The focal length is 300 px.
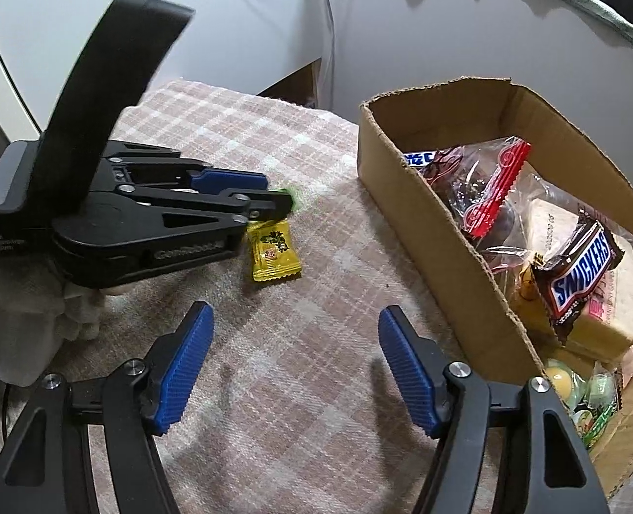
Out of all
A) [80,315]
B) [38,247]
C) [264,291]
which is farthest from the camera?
[264,291]

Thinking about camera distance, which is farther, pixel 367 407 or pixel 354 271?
pixel 354 271

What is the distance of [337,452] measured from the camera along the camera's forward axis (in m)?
0.124

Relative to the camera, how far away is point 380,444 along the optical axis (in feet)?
0.410

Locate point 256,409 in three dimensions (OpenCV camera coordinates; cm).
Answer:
(-2.9, 7.7, 13.7)

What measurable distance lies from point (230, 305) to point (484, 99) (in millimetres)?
245

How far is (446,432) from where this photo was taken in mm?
64

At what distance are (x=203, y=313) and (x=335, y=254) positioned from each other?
93 mm

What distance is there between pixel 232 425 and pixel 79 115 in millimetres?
148

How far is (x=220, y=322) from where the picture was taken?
0.162 m

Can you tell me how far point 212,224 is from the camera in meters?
0.117

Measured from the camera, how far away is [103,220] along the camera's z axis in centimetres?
8.5

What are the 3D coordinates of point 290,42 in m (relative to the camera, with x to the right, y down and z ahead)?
(-0.047, -0.453, 0.523)

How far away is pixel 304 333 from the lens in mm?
158

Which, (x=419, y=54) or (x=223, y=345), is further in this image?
(x=419, y=54)

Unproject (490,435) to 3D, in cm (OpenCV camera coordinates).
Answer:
(9.3, 9.5, 11.9)

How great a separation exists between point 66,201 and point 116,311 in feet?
0.367

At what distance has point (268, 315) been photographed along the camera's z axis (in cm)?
16.4

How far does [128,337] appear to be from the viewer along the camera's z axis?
6.08 inches

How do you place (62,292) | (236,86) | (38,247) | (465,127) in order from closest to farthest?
(38,247) < (62,292) < (465,127) < (236,86)

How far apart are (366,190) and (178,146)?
0.593 feet

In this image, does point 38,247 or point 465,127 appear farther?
point 465,127

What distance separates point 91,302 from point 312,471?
139mm
